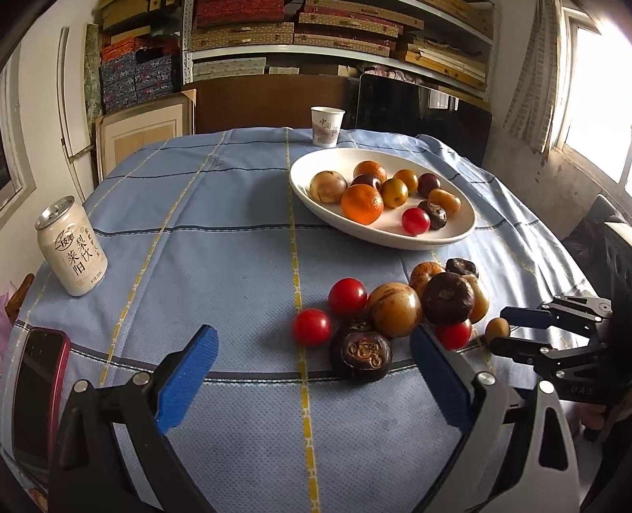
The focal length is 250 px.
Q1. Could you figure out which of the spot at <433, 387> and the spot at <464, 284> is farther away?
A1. The spot at <464, 284> is further.

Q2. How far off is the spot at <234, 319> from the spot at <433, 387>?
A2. Looks like 14.9 cm.

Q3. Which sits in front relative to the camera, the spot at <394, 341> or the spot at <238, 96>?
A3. The spot at <394, 341> is nearer.

